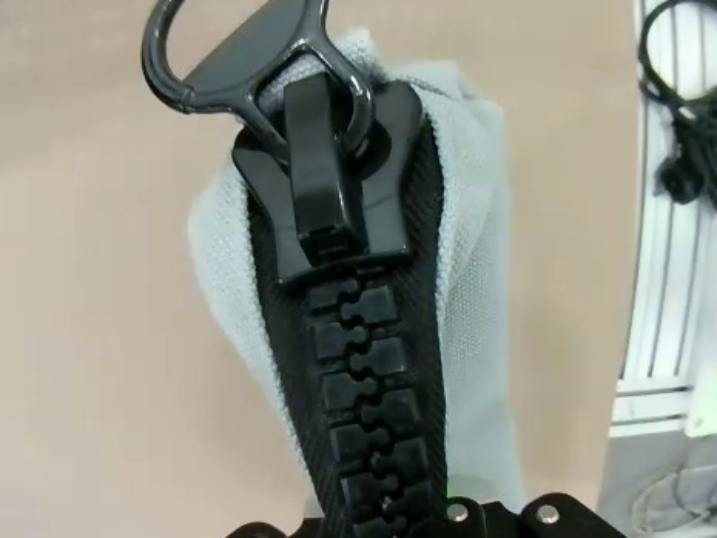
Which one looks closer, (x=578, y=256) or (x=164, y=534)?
(x=578, y=256)

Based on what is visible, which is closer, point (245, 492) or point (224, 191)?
point (224, 191)

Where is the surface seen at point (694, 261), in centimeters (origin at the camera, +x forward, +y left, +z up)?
(42.7, -29.3, 0.9)

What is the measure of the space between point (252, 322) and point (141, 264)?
212 millimetres

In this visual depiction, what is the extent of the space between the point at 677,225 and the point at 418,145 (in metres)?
0.41

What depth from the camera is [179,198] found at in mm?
273

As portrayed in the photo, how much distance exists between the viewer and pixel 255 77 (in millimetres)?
93

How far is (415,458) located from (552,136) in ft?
0.75

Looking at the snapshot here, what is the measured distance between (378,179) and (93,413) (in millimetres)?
286

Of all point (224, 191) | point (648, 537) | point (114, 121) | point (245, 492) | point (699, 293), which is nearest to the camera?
point (224, 191)

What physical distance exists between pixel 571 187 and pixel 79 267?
0.27 meters

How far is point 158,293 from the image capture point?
0.28 meters

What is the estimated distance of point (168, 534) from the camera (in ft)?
1.06

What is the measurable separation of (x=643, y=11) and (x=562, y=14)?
0.19 m

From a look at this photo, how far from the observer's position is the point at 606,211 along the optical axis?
0.28m

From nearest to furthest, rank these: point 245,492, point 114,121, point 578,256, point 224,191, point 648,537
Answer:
point 224,191, point 114,121, point 578,256, point 245,492, point 648,537

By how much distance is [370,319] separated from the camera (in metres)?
0.08

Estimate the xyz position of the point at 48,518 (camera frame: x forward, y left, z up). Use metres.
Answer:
(0.322, 0.217, -0.173)

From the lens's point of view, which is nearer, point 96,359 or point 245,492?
point 96,359

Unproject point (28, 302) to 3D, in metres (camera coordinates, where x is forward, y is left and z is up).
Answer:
(0.285, 0.191, -0.018)

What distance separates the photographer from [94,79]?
0.26 m

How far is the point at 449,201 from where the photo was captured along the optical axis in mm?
92

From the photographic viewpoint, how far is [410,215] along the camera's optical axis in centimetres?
8.9
